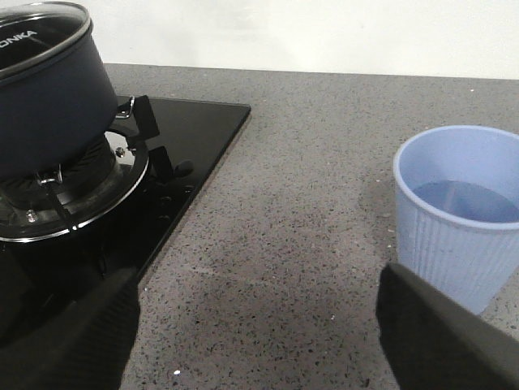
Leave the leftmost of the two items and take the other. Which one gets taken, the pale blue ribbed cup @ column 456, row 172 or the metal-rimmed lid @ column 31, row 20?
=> the pale blue ribbed cup
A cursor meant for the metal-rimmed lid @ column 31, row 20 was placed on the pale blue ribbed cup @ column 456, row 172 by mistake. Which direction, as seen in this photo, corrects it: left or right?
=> left
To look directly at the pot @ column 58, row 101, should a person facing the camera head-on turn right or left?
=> right
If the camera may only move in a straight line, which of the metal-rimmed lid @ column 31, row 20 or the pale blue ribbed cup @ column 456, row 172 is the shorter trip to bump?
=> the pale blue ribbed cup
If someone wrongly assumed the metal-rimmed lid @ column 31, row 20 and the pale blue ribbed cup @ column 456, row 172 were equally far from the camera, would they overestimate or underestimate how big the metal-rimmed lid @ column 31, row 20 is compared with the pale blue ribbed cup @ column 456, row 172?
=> underestimate
